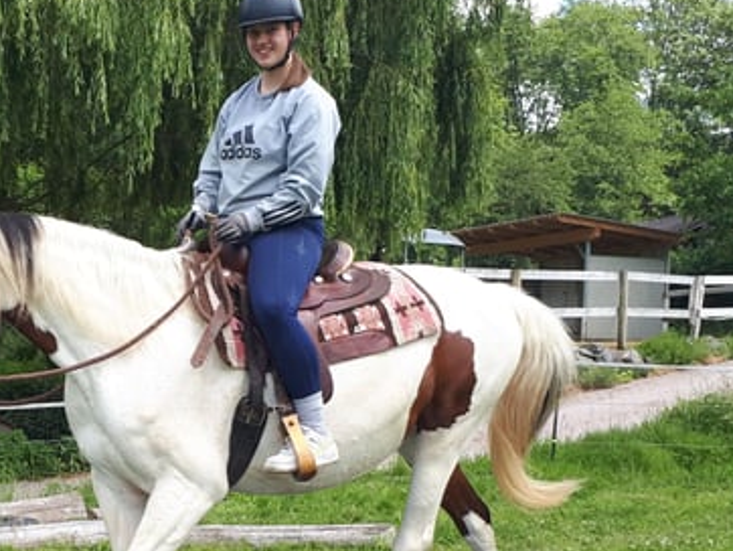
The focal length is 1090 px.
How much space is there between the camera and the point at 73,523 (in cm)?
817

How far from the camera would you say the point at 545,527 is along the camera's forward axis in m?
8.69

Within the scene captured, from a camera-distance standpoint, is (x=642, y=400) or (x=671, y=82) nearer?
(x=642, y=400)

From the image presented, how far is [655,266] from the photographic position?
82.8 ft

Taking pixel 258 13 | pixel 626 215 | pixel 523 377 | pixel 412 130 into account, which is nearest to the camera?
pixel 258 13

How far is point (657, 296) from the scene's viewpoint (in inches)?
885

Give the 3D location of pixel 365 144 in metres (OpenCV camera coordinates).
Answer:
(-0.03, -1.23, 10.70)

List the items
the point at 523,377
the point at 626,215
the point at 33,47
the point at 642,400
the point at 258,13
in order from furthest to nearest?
the point at 626,215 → the point at 642,400 → the point at 33,47 → the point at 523,377 → the point at 258,13

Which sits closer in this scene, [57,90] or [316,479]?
[316,479]

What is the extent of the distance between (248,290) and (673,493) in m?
6.98

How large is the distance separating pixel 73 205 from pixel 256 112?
676cm

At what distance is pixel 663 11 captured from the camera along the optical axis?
43582 millimetres

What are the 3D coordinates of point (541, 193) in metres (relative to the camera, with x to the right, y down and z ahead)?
(5.37, -2.49, 35.77)

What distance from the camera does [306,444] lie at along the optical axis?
4298mm

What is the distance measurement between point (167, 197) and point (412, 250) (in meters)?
9.63

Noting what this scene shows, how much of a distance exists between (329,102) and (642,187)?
109 feet

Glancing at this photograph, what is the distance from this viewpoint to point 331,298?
184 inches

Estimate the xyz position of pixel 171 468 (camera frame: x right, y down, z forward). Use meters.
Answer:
(-0.75, 0.74, 4.09)

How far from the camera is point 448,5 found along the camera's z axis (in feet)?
36.6

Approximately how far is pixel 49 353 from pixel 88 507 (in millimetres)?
5168

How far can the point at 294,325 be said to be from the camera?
167 inches

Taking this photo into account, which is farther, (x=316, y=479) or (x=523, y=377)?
(x=523, y=377)

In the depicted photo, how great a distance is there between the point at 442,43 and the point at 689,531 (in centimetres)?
572
